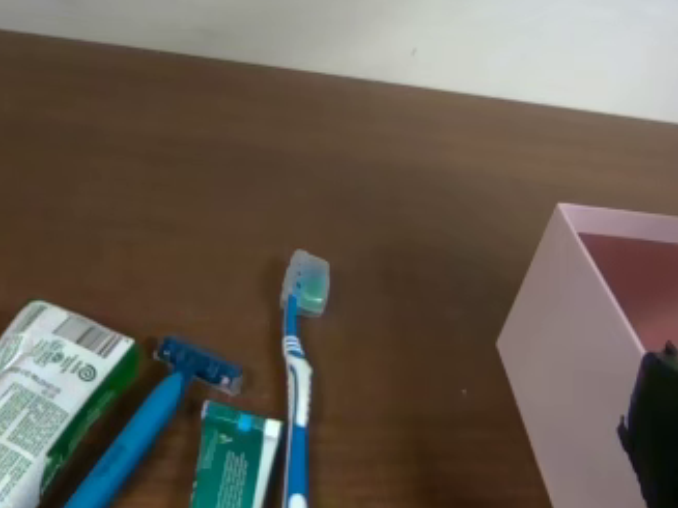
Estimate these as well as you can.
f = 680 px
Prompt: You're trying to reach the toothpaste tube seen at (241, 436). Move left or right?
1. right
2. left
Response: 2

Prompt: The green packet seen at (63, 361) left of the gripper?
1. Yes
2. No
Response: 1

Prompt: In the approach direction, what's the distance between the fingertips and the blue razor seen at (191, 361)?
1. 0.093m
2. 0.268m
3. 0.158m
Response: 3

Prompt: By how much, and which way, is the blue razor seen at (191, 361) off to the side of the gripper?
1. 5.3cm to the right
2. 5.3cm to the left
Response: 2

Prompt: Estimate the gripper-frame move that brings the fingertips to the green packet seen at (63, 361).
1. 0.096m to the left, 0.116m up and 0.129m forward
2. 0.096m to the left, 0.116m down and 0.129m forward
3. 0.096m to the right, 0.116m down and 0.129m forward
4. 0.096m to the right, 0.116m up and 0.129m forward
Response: 2

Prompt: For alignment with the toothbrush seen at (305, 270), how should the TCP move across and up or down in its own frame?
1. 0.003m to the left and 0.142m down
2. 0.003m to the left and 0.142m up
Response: 1

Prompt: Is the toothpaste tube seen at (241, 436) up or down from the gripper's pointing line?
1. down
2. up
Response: 1

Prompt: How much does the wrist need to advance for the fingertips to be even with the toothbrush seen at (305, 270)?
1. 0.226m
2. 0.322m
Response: 1

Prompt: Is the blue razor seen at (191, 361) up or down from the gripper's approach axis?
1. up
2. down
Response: 2

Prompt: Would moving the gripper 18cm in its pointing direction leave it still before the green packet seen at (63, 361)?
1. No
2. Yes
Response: 1

